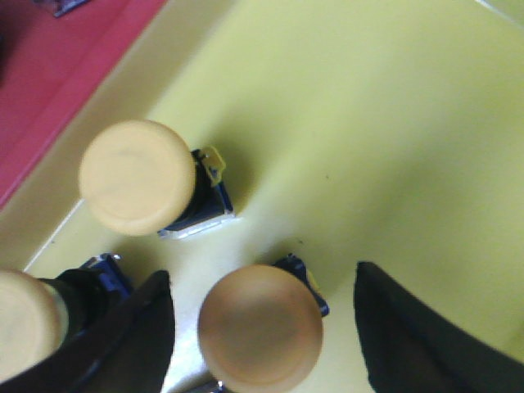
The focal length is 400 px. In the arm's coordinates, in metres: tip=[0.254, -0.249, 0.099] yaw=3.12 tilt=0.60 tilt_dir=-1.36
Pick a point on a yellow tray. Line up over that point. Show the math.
Yellow tray: pixel (363, 120)
Going straight down, the gripper lands at: (267, 296)
Error right in the image ≈ 0.038 m
Error up in the image ≈ 0.079 m
Image right, in the arm's axes = (cos(yaw), sin(yaw)) = (cos(3.12), sin(3.12)) = (-1.000, 0.022)
Image up, in the arm's axes = (-sin(yaw), cos(yaw)) = (-0.022, -1.000)
Move = error right × image right + error up × image up = 0.038 × (-1.000, 0.022) + 0.079 × (-0.022, -1.000) = (-0.040, -0.078) m
Goal = tip + move = (0.254, -0.249) + (-0.040, -0.078) = (0.214, -0.327) m
Length of the move = √((-0.040)² + (-0.078)²) = 0.088 m
Lined up before the move (within 0.02 m)? 0.088 ≥ 0.02, so no
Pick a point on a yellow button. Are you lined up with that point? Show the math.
Yellow button: pixel (137, 176)
Going straight down, the gripper lands at: (267, 296)
Error right in the image ≈ -0.040 m
Error up in the image ≈ 0.038 m
Image right, in the arm's axes = (cos(yaw), sin(yaw)) = (cos(3.12), sin(3.12)) = (-1.000, 0.022)
Image up, in the arm's axes = (-sin(yaw), cos(yaw)) = (-0.022, -1.000)
Move = error right × image right + error up × image up = -0.040 × (-1.000, 0.022) + 0.038 × (-0.022, -1.000) = (0.039, -0.039) m
Goal = tip + move = (0.254, -0.249) + (0.039, -0.039) = (0.293, -0.288) m
Length of the move = √(0.039² + (-0.039)²) = 0.055 m
Lined up (within 0.02 m)? 0.055 ≥ 0.02, so no
